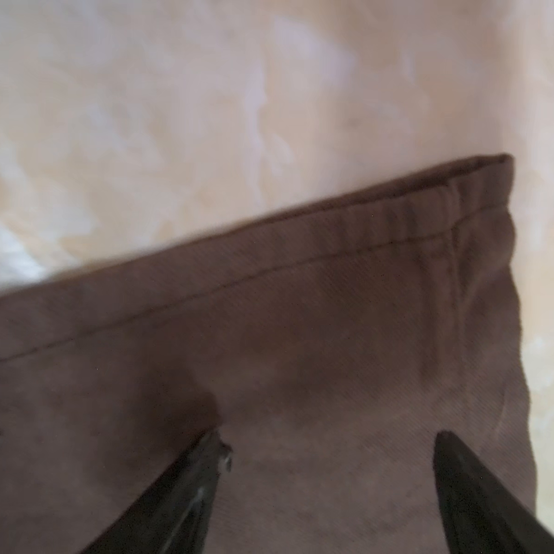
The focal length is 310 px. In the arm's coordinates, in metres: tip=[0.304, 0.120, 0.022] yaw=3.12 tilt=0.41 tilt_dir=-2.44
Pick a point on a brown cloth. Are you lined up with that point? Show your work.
Brown cloth: pixel (323, 331)
Spot straight below the gripper: (312, 422)
Error right in the image ~ 0.003 m
Error up in the image ~ 0.030 m
Image right, in the arm's axes = (cos(yaw), sin(yaw)) = (cos(3.12), sin(3.12)) = (-1.000, 0.022)
Image up, in the arm's axes = (-sin(yaw), cos(yaw)) = (-0.022, -1.000)
Move = error right * image right + error up * image up = 0.003 * (-1.000, 0.022) + 0.030 * (-0.022, -1.000) = (-0.004, -0.030) m
New position = tip + move = (0.304, 0.120) + (-0.004, -0.030) = (0.300, 0.090) m
Distance to move = sqrt((-0.004)**2 + (-0.030)**2) = 0.030 m
Lined up (within 0.02 m)? 0.030 >= 0.02, so no
